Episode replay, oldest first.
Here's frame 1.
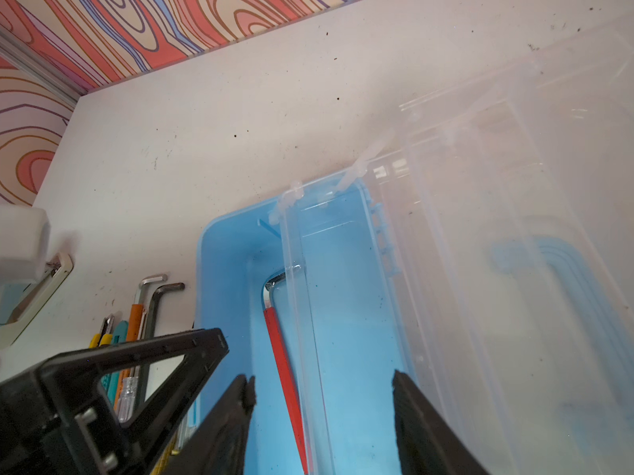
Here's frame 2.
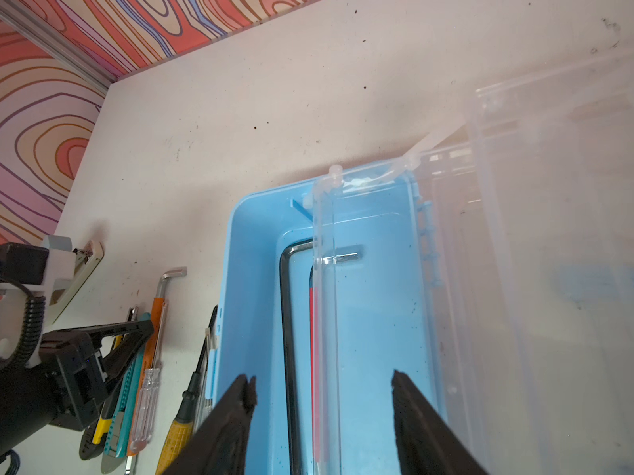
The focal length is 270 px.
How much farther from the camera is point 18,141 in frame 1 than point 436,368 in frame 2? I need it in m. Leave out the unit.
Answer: 0.397
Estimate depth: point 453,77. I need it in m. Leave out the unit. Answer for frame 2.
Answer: 0.260
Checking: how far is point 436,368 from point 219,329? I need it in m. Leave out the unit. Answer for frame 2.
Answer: 0.153
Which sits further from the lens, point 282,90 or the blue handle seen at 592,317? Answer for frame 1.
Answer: point 282,90
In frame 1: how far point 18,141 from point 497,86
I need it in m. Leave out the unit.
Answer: 0.837
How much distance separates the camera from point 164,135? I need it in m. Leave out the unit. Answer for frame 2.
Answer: 0.449
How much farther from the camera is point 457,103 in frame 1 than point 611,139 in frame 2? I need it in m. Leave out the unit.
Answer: 0.081
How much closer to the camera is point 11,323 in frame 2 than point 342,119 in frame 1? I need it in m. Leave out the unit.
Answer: 0.116
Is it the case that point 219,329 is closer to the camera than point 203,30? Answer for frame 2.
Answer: yes
